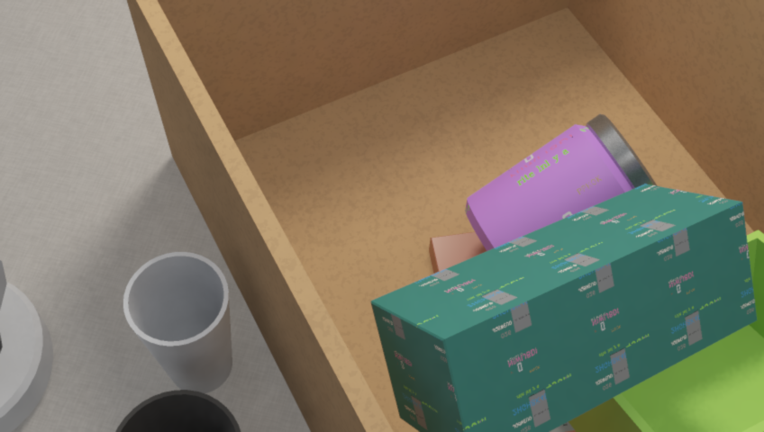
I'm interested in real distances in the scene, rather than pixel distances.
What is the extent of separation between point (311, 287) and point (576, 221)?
15.7 cm

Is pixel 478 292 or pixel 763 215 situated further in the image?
pixel 763 215

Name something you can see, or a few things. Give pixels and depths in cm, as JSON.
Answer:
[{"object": "cup", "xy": [183, 312], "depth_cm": 67.0}]

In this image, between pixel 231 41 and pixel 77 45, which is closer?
pixel 231 41

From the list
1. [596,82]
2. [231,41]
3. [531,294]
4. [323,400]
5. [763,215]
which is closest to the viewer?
[531,294]

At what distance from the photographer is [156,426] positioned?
2.006ft

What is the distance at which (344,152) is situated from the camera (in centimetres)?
79.1

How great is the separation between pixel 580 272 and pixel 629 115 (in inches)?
15.37

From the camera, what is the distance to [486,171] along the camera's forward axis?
78.5cm

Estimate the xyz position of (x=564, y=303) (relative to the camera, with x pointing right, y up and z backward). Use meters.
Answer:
(0.088, -0.043, -0.458)

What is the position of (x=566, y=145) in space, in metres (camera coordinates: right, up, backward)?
(0.125, 0.048, -0.642)

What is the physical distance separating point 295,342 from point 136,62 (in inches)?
15.47

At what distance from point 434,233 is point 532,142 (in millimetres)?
125

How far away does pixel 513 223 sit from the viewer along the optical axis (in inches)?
25.01

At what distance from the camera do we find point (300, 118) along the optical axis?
0.81m

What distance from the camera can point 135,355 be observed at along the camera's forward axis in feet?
2.29

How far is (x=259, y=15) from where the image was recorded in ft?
2.25

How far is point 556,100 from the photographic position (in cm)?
82.5
